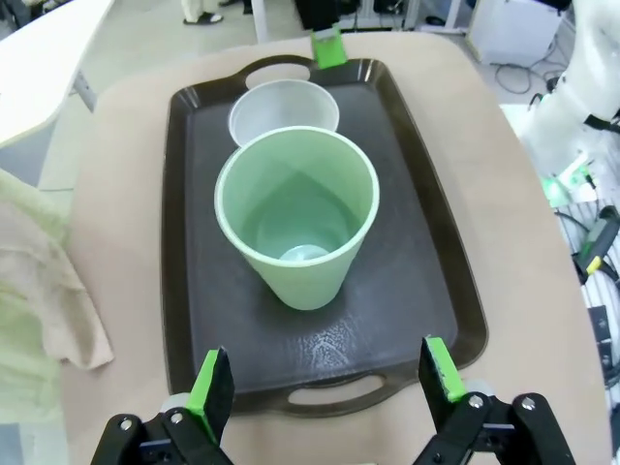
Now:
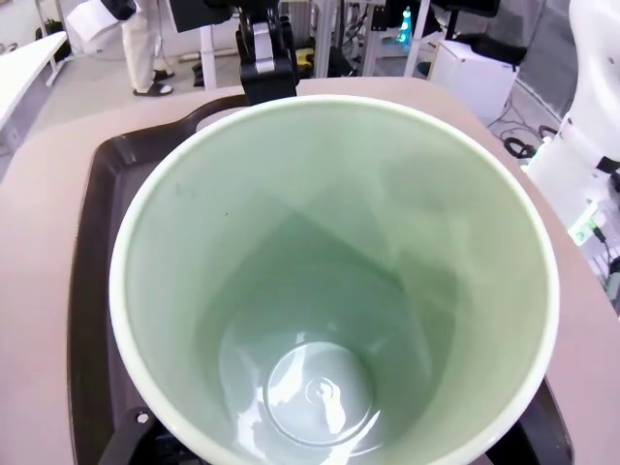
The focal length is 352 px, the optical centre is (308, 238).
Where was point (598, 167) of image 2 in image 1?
[586, 123]
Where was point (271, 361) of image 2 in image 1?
[285, 231]
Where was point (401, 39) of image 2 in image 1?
out of view
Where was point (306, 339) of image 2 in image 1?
[306, 220]
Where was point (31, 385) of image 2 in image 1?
[130, 258]
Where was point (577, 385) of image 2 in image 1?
[511, 290]
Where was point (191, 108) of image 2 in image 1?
[243, 63]
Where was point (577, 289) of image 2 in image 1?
[530, 219]
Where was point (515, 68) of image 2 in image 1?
[560, 13]
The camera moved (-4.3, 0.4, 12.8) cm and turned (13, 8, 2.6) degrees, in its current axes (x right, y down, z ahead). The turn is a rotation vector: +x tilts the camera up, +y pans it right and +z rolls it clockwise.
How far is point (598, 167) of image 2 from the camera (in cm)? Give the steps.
In image 1: (586, 123)
Lens distortion: too large to triangulate
Depth ≈ 37.3 cm
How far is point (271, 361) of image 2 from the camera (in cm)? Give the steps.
In image 1: (285, 231)
Lens distortion: too large to triangulate
Depth ≈ 16.2 cm
